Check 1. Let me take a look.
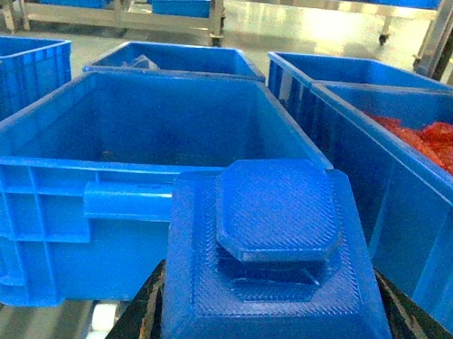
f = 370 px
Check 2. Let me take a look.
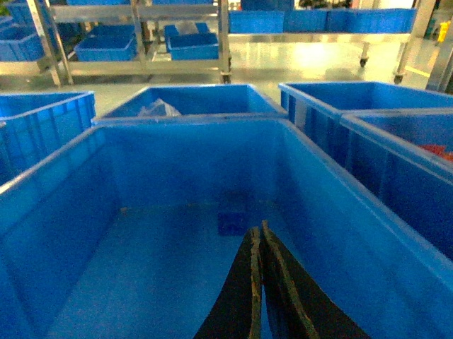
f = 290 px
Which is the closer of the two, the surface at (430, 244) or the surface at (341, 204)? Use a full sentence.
In the depth comparison of the surface at (430, 244) and the surface at (341, 204), the closer one is the surface at (430, 244).

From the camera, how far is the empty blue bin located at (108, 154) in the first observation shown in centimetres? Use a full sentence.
The empty blue bin located at (108, 154) in the first observation shown sits 70.1 centimetres from the camera.

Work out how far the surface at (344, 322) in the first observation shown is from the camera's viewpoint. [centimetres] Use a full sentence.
The surface at (344, 322) in the first observation shown is at a depth of 6.3 centimetres.

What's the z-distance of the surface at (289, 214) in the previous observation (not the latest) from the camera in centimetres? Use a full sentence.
Seen from the camera, the surface at (289, 214) in the previous observation (not the latest) lies at a depth of 6.6 centimetres.

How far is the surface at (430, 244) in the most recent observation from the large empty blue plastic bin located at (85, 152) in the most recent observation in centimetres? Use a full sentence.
The real-world distance between the surface at (430, 244) in the most recent observation and the large empty blue plastic bin located at (85, 152) in the most recent observation is approximately 40.1 centimetres.

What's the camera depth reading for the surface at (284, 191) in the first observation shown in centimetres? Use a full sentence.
The camera sees the surface at (284, 191) in the first observation shown at a depth of 7.1 centimetres.

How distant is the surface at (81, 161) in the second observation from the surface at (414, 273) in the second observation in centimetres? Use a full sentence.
Measured point to point, the surface at (414, 273) in the second observation and the surface at (81, 161) in the second observation are 38.6 centimetres apart.

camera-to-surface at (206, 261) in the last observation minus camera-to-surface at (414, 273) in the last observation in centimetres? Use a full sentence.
The surface at (206, 261) in the last observation is farther from the camera than the surface at (414, 273) in the last observation by 23.0 centimetres.

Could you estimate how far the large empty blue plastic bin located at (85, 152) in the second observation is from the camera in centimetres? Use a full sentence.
The estimated depth of the large empty blue plastic bin located at (85, 152) in the second observation from the camera is 39.7 centimetres.

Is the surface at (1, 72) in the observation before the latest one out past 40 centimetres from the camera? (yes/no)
yes

